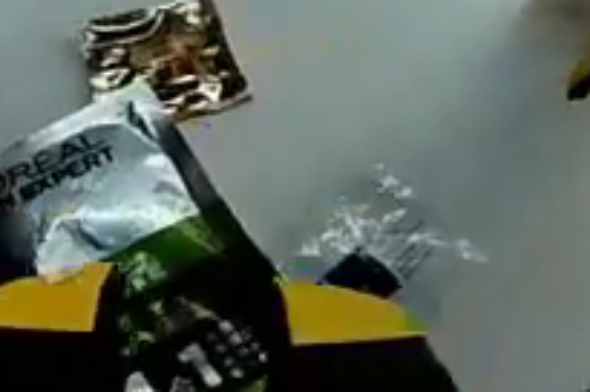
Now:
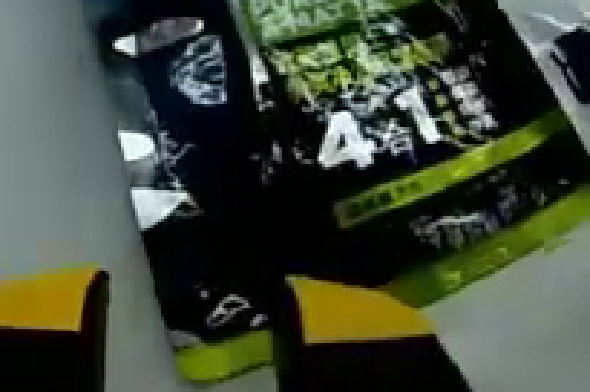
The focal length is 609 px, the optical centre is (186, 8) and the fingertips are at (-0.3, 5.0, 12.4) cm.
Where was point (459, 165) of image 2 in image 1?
out of view
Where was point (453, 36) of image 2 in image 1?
[225, 291]
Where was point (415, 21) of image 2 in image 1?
[191, 284]
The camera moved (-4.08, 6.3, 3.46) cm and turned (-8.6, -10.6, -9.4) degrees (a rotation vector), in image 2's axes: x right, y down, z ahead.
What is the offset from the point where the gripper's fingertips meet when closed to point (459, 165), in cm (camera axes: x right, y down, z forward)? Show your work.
Match in image 1: out of view, so can't triangulate
Depth ≈ 14.2 cm
Right of the camera ≈ 7.0 cm
Down from the camera ≈ 4.0 cm
Offset = (right, down, depth) - fingertips = (7.0, 4.0, 14.2) - (-0.3, 5.0, 12.4) = (7.3, -1.0, 1.8) cm
Between the fingers? no
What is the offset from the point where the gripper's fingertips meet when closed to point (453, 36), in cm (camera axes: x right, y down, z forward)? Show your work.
Match in image 1: (225, 291)
Lens distortion: too large to triangulate
Depth ≈ 16.6 cm
Right of the camera ≈ 7.8 cm
Down from the camera ≈ 0.8 cm
Offset = (right, down, depth) - fingertips = (7.8, 0.8, 16.6) - (-0.3, 5.0, 12.4) = (8.1, -4.2, 4.2) cm
Between the fingers? no
